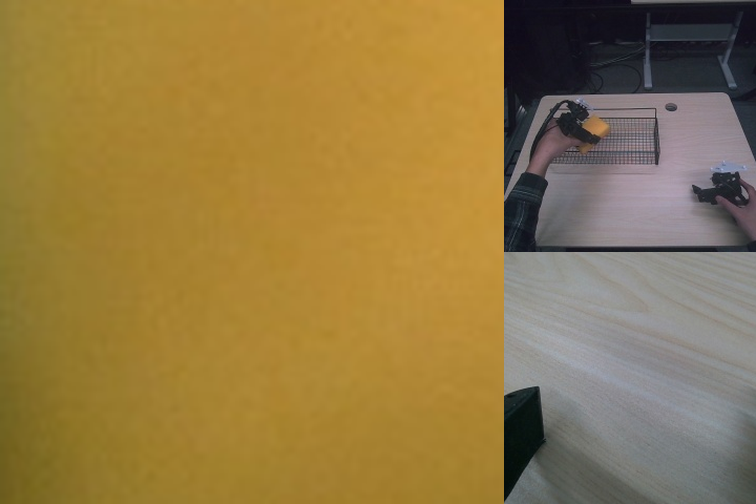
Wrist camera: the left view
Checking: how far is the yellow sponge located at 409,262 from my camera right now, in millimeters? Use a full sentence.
From the viewpoint of this photo, the yellow sponge located at 409,262 is 76 millimeters away.
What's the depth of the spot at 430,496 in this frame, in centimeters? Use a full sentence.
The spot at 430,496 has a depth from the camera of 7.6 centimeters.
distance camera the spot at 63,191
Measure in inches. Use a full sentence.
Relative to the camera, the spot at 63,191 sits at a depth of 3.0 inches.
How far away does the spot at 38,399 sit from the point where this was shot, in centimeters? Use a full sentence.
Seen from the camera, the spot at 38,399 lies at a depth of 7.7 centimeters.
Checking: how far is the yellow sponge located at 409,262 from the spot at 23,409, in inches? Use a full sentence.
The Euclidean distance from the yellow sponge located at 409,262 to the spot at 23,409 measures 1.1 inches.
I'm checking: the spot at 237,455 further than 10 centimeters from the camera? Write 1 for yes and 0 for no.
0
